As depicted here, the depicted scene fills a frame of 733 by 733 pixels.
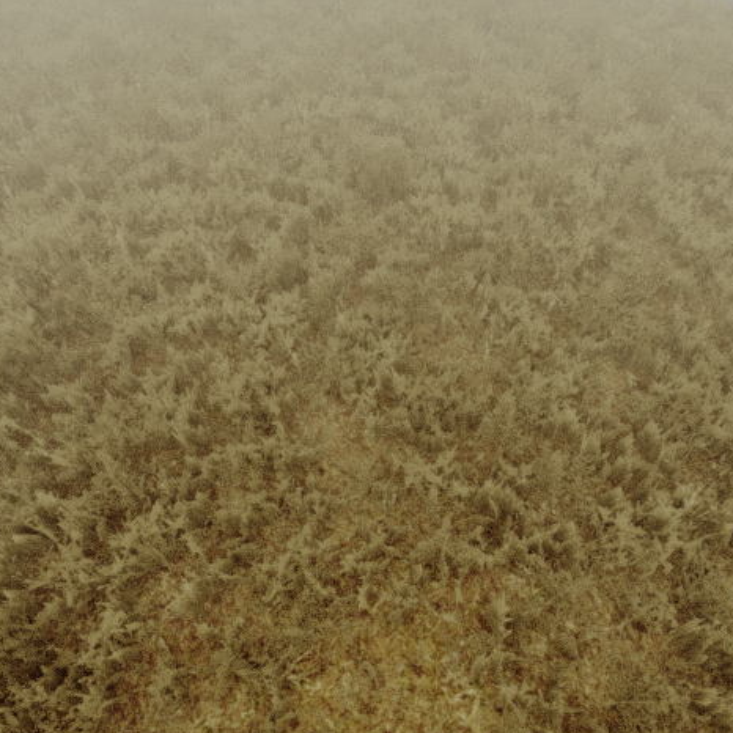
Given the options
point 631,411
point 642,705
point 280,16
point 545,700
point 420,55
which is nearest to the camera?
point 642,705

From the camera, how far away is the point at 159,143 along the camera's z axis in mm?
7346

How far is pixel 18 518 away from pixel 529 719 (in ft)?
13.5

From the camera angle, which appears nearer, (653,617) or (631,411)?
(653,617)

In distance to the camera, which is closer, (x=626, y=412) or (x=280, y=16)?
(x=626, y=412)

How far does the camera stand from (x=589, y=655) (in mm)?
3339

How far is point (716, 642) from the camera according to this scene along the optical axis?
3107 millimetres

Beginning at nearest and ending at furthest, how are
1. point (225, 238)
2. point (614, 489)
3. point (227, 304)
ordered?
point (614, 489) < point (227, 304) < point (225, 238)

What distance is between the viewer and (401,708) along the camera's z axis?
10.6 feet

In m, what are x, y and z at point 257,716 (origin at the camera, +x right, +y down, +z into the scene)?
(-0.73, 2.35, 3.26)

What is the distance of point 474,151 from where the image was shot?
281 inches

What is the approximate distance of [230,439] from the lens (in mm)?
4475

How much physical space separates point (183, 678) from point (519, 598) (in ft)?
8.08

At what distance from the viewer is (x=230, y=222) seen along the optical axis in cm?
630

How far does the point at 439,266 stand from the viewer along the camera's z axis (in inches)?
235

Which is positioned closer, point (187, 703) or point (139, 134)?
point (187, 703)

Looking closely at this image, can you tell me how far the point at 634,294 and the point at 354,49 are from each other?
245 inches

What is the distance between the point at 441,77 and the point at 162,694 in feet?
29.2

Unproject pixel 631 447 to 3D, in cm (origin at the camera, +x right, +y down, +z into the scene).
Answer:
(224, 69, 409)

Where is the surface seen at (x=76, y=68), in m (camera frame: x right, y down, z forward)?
(-4.77, -4.89, 8.96)

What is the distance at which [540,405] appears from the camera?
455 centimetres

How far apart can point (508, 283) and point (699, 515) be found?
276 centimetres

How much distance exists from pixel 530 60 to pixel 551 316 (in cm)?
593
